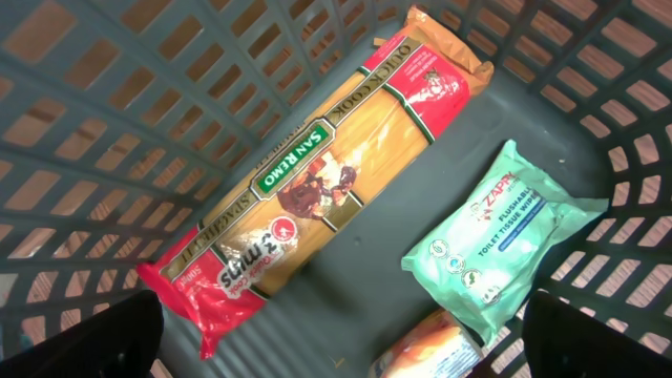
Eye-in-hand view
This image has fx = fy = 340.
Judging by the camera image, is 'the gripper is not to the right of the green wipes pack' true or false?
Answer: true
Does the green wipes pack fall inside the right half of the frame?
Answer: yes
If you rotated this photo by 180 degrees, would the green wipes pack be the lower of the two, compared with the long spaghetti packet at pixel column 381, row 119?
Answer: no
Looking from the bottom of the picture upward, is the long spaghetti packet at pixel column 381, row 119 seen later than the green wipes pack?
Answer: yes
